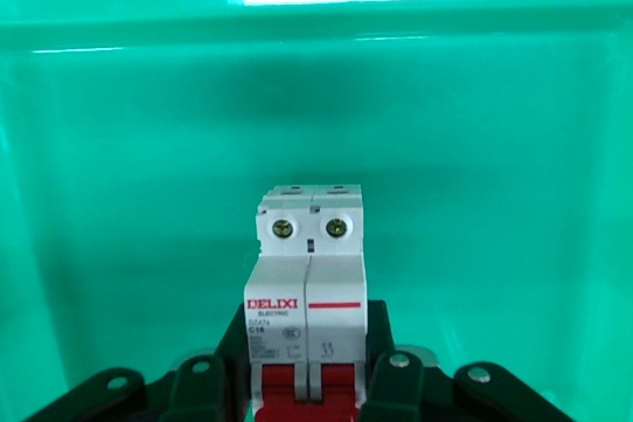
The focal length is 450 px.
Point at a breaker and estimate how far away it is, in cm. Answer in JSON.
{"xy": [306, 288], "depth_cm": 13.2}
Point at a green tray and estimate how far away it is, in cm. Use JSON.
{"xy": [516, 115], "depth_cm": 21.1}
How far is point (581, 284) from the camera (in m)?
0.23
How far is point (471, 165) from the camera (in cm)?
21.7
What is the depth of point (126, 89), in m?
0.20
